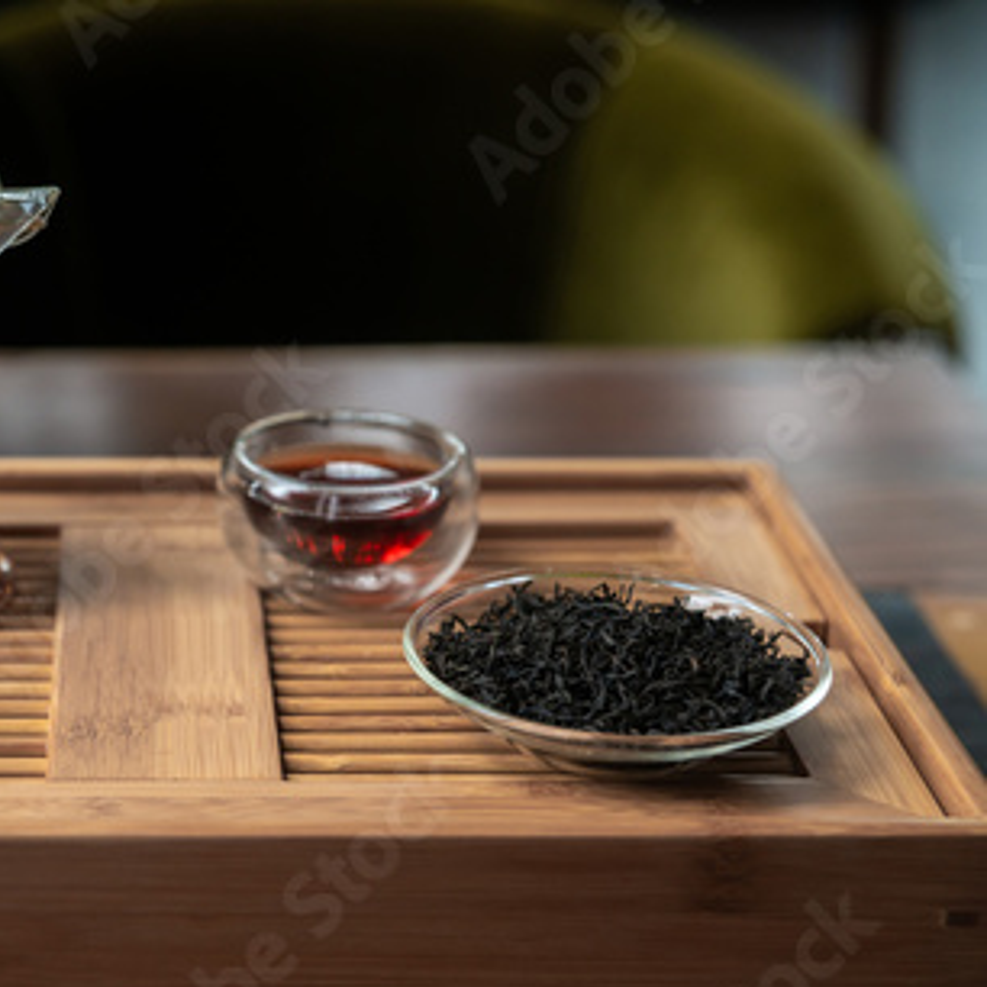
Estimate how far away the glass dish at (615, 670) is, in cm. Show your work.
Edges: (408, 665), (831, 665)
Physical span ≈ 10.3 cm
Span in pixels = 831 - 408 = 423 px
Focal length ≈ 3300 px
Distance = focal length · physical span / span in pixels = 3300 · 10.3 / 423 = 80.4 cm
